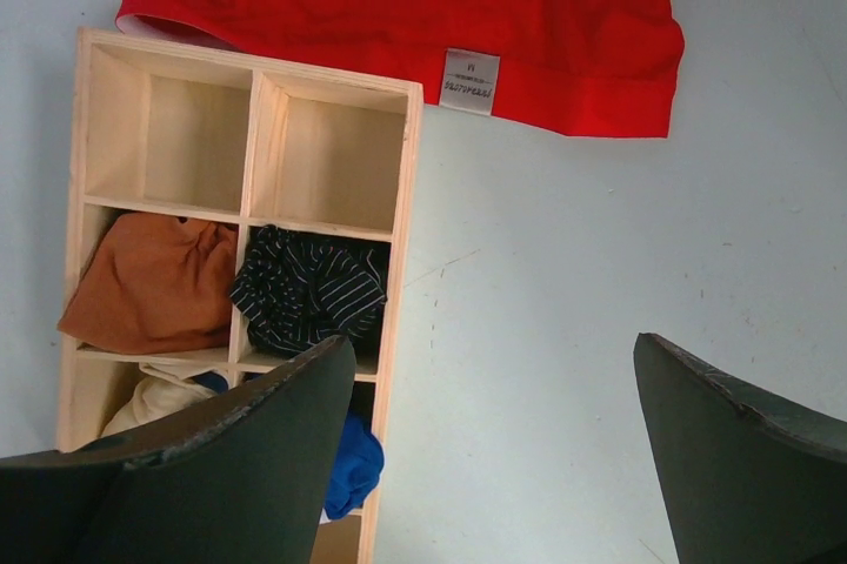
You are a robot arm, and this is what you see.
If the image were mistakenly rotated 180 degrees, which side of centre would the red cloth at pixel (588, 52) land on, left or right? left
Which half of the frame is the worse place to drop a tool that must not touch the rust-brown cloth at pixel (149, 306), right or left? left
